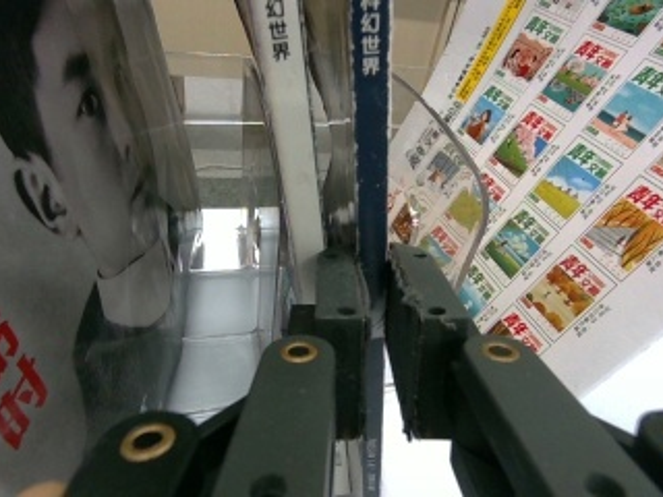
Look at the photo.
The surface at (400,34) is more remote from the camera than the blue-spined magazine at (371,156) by 126.9 cm.
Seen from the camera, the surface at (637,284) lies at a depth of 16.8 cm.
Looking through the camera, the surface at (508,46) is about 23.0 cm away.
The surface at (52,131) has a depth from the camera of 12.5 cm.
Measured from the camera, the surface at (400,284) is 9.0 cm away.
